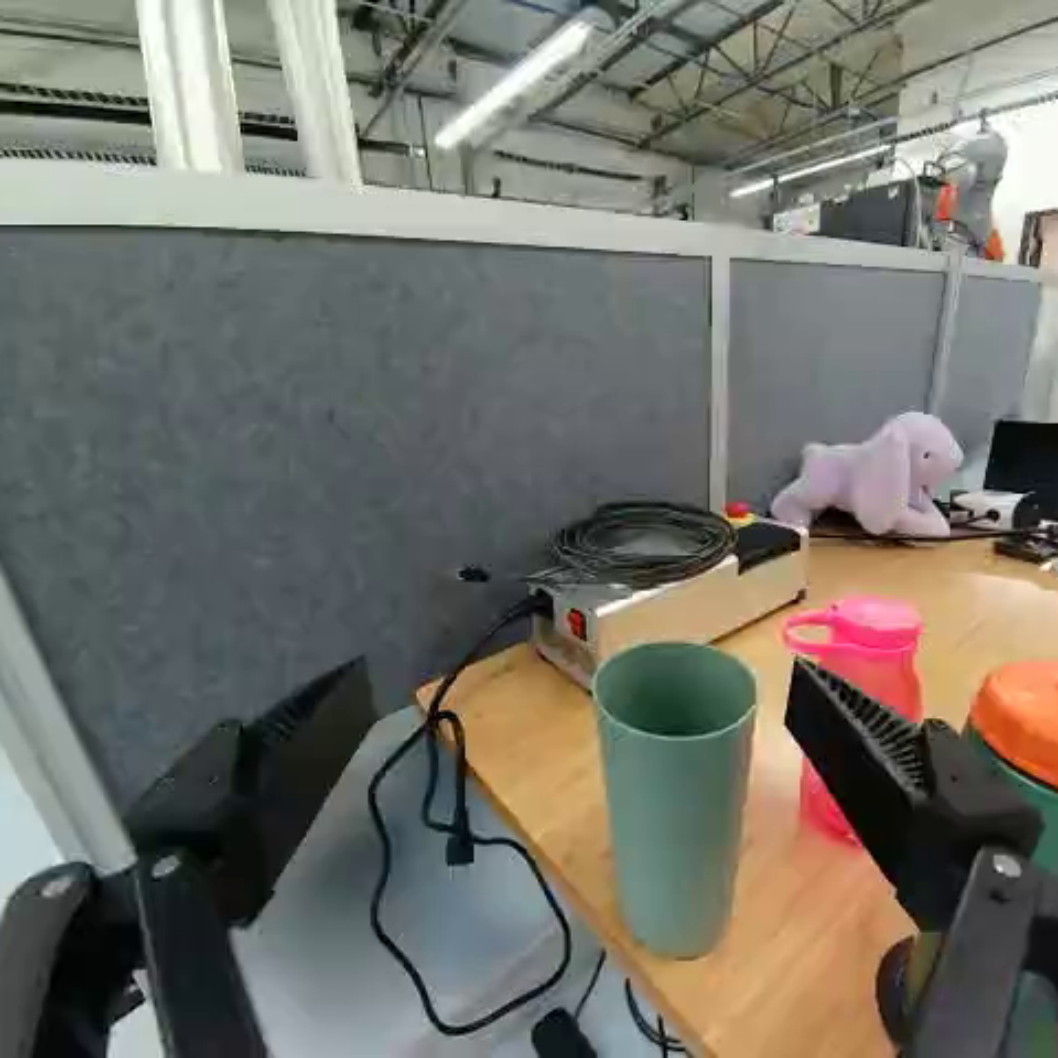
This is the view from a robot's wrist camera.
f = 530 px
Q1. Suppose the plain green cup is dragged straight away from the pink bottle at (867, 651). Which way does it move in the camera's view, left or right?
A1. left

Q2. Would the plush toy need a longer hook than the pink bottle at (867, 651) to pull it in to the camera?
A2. yes

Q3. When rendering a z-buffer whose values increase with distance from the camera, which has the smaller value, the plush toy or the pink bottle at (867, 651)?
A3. the pink bottle

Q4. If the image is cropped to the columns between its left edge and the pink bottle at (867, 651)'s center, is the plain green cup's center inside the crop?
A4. yes

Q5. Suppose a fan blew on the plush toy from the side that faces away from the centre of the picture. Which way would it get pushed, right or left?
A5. left

